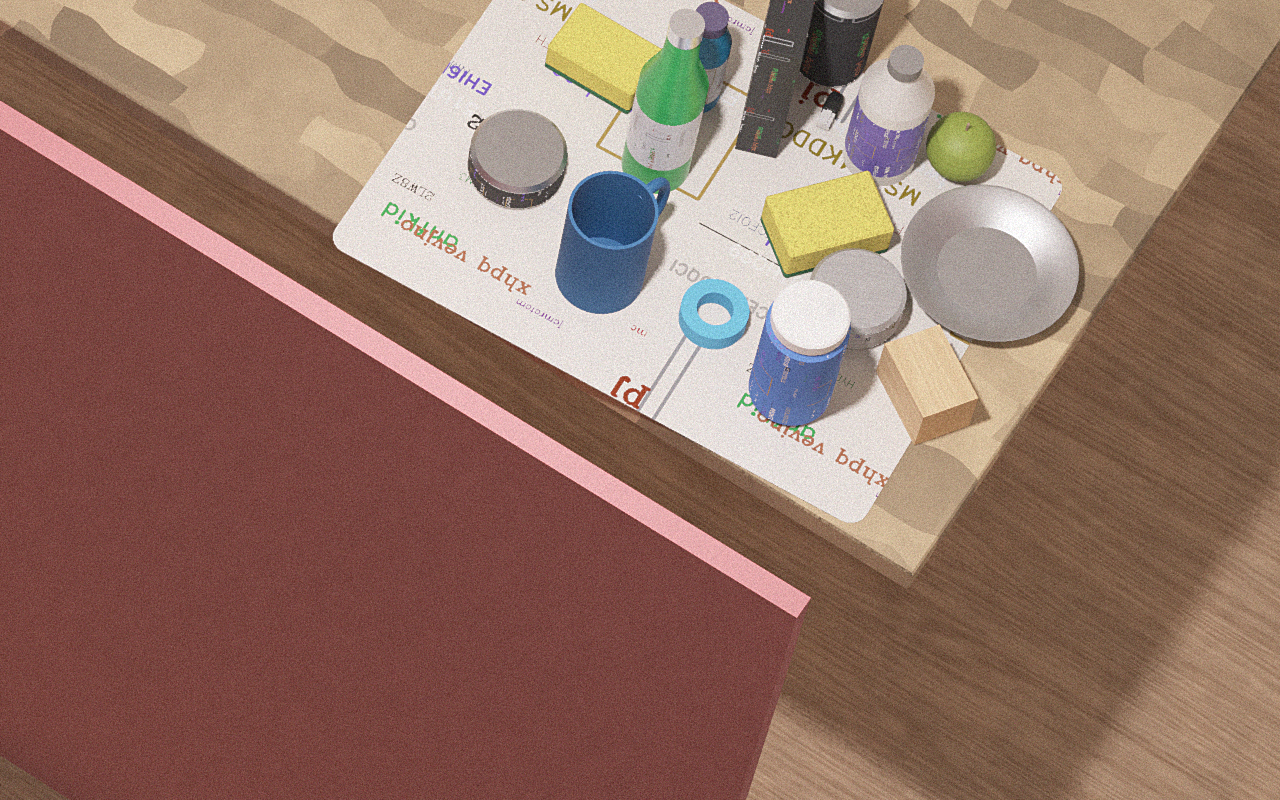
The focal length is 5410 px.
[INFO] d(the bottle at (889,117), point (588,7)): 1 ft
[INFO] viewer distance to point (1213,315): 18 ft
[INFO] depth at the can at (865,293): 15 ft
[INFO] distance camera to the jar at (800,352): 15 ft
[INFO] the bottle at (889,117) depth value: 15 ft
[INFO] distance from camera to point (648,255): 15 ft
